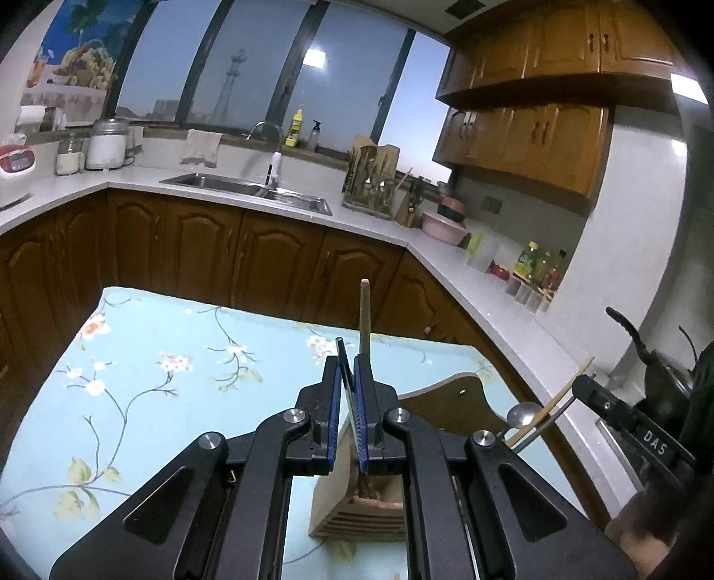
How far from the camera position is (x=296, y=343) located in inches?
17.16

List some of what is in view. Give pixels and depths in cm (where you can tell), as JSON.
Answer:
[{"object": "curved wooden back panel", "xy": [451, 402], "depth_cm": 17.8}, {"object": "wooden utensil holder", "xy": [357, 513], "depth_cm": 14.1}, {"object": "wooden chopstick", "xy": [365, 312], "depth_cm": 14.4}, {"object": "thin dark utensil handle", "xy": [342, 357]}, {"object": "metal spoon", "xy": [523, 413], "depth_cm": 18.7}]

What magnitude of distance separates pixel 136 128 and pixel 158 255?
3.132 feet

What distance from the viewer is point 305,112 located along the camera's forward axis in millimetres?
1460

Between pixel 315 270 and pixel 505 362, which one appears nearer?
pixel 505 362

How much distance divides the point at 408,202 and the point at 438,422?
1.47 metres

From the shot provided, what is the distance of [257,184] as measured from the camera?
55.04 inches

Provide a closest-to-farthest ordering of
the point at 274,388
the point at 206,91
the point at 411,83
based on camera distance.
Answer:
the point at 274,388 < the point at 206,91 < the point at 411,83

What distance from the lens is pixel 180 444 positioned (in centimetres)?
21.9

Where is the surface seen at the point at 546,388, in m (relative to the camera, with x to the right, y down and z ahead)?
(0.411, 0.193, 0.422)

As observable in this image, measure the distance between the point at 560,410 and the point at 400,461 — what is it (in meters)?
0.19

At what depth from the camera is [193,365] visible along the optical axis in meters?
0.32

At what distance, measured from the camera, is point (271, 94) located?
137.2 cm

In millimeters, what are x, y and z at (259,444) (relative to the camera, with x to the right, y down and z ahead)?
(-22, 39, 62)

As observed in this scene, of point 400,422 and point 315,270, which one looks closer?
point 400,422

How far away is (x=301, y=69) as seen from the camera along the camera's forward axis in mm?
1321

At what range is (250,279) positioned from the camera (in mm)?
1174

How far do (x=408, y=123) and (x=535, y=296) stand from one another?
1.38 meters
